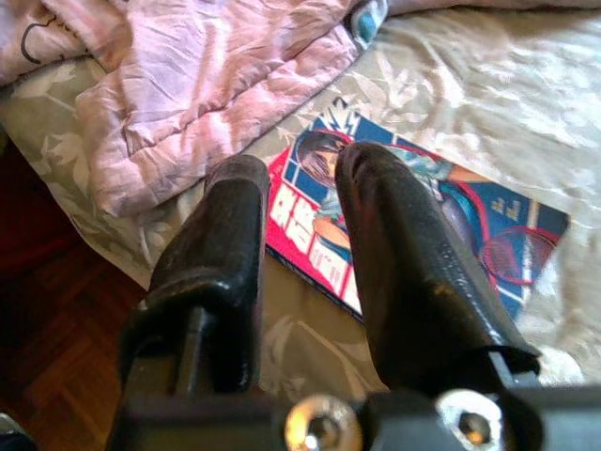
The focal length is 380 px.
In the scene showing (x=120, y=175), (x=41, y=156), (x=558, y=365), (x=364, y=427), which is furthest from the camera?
(x=41, y=156)

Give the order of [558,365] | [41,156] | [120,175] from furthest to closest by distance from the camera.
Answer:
[41,156] > [120,175] > [558,365]

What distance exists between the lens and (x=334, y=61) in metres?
0.359

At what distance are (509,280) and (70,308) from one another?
0.784 meters

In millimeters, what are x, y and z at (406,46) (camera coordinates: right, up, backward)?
(111, 181, -390)

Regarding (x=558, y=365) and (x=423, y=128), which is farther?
(x=423, y=128)

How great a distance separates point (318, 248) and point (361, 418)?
20.9cm

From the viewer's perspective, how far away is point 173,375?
6.8cm

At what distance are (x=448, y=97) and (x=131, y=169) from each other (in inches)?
11.28

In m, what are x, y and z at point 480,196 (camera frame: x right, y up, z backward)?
(0.134, 0.018, -0.278)

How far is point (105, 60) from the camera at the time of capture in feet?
1.220

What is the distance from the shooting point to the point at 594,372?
0.741 feet

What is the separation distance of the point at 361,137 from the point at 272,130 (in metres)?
0.077

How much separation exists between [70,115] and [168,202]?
151mm

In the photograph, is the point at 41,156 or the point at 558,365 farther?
the point at 41,156

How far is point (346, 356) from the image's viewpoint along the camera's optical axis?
25.2 cm

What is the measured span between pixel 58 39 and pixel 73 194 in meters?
0.153

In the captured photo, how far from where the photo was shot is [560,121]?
1.101 ft

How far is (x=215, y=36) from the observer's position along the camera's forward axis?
0.350 metres

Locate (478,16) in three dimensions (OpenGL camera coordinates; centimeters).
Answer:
(19.8, 22.6, -41.5)

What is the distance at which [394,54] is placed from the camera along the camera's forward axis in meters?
0.384

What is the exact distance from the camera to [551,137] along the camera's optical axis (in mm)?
325

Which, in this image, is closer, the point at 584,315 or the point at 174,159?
the point at 584,315
